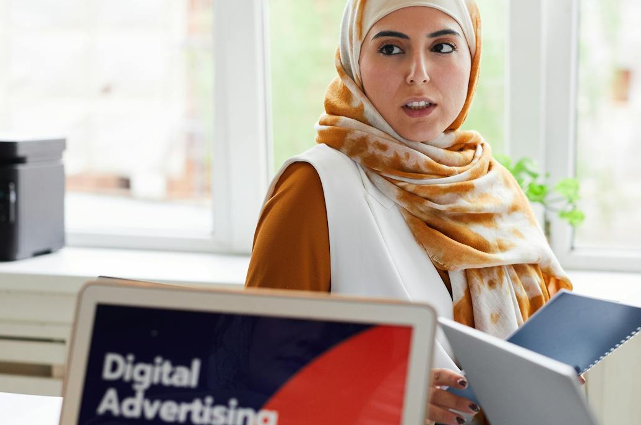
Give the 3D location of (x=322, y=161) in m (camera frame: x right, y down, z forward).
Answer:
(0.00, -0.09, 1.90)

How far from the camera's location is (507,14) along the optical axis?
292 cm

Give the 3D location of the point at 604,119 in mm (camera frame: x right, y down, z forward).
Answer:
(751, -245, 2931)

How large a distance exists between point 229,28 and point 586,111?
39.6 inches

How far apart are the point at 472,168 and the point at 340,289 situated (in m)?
0.36

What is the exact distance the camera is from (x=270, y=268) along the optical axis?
183cm

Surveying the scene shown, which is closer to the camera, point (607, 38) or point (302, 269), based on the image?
point (302, 269)

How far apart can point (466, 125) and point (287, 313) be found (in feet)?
6.93

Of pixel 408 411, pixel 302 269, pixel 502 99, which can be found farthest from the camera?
pixel 502 99

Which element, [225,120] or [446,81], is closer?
[446,81]

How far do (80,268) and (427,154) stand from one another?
124 centimetres

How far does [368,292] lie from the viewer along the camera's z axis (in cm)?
183

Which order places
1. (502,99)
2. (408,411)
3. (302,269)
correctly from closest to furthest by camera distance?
(408,411)
(302,269)
(502,99)

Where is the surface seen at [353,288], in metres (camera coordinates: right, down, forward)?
(0.06, 0.13, 1.83)

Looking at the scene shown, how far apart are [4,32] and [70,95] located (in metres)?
0.29

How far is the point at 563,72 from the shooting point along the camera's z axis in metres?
2.92

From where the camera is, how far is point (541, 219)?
112 inches

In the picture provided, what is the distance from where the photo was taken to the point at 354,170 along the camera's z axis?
1.93 meters

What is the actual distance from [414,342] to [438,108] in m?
1.09

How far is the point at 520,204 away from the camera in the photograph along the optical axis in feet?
6.87

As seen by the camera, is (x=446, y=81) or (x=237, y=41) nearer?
(x=446, y=81)

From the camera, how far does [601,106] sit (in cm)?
293

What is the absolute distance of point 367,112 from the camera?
6.52ft
